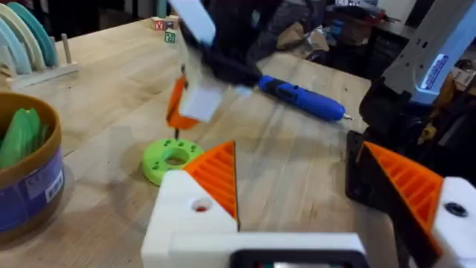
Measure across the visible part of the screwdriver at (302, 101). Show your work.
True size ≈ 4.5 cm
Edge pixels: (299, 109), (308, 90)
Size in pixels = √((308 - 299)² + (109 - 90)²) = 21 px
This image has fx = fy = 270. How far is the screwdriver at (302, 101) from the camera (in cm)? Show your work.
Distance from the camera = focal length · true size / size in pixels = 270 · 4.5 / 21 = 57.9 cm
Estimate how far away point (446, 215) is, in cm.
10.8
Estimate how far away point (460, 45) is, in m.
0.348
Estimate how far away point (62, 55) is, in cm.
57.8
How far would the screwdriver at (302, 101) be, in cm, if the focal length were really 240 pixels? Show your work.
Distance from the camera = focal length · true size / size in pixels = 240 · 4.5 / 21 = 51.4 cm
